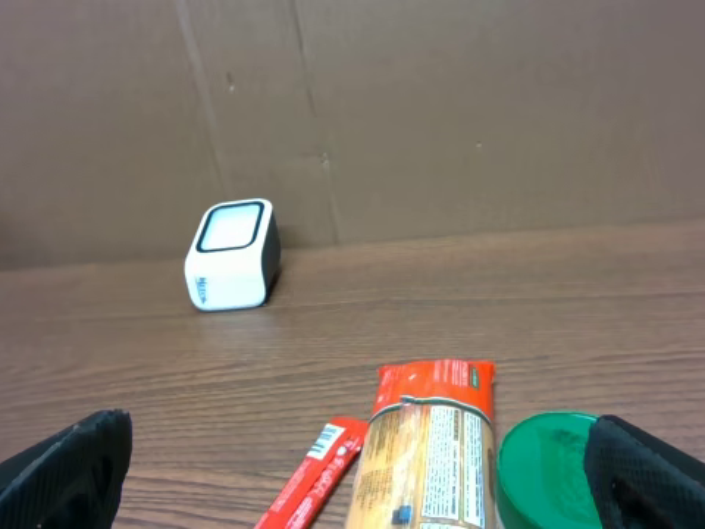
(1) what depth is the green-lidded jar @ (557, 470) at
[centimetres] No need to be exact. Return JSON.
Solution: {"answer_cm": 19}
(2) In this picture, how far from the camera is pixel (162, 484)? [centimetres] No need to be exact. Return JSON.
Solution: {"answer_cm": 33}
(3) Can you tell how far the thin red stick sachet @ (317, 478) is from the camera? [centimetres] No need to be exact. Return JSON.
Solution: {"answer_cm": 30}
(4) Along the viewing direction, how far away is pixel (605, 406)? [centimetres] No need to be exact. Return JSON.
Solution: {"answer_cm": 32}
(5) Estimate the distance from the camera to pixel (410, 319). [centimetres] No need to be exact. Return JSON.
Solution: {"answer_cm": 46}
